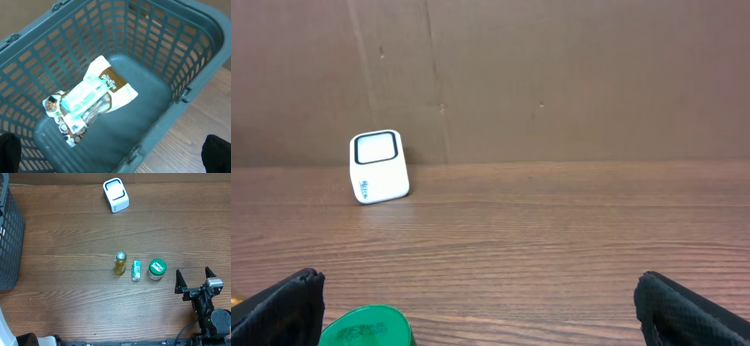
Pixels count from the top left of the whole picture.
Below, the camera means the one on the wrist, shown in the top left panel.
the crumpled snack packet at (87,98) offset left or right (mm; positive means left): +49
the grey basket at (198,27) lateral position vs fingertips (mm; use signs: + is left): -164
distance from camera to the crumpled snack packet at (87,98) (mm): 467
